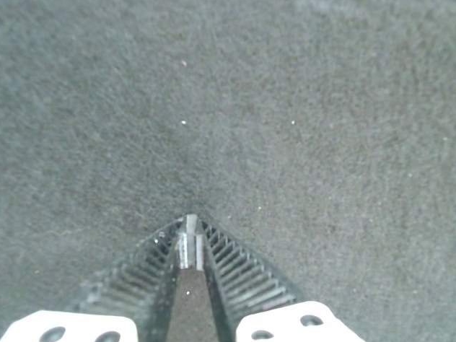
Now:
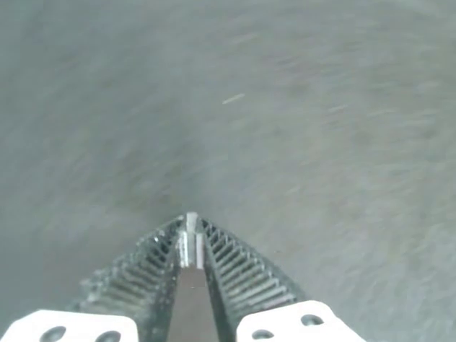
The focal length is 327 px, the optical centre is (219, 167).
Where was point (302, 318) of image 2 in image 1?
on the gripper
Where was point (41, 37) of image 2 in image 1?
out of view
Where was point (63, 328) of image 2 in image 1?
on the gripper
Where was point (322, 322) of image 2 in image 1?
on the gripper
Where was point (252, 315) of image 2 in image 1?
on the gripper
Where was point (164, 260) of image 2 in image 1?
on the gripper
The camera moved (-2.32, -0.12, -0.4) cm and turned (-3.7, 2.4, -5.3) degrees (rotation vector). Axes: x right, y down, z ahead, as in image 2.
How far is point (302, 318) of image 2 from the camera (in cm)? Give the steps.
Match in image 1: it moves with the camera, so can't triangulate
Depth ~ 7.6 cm
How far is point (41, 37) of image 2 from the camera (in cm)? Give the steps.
Match in image 1: out of view, so can't triangulate
Depth ~ 13.6 cm
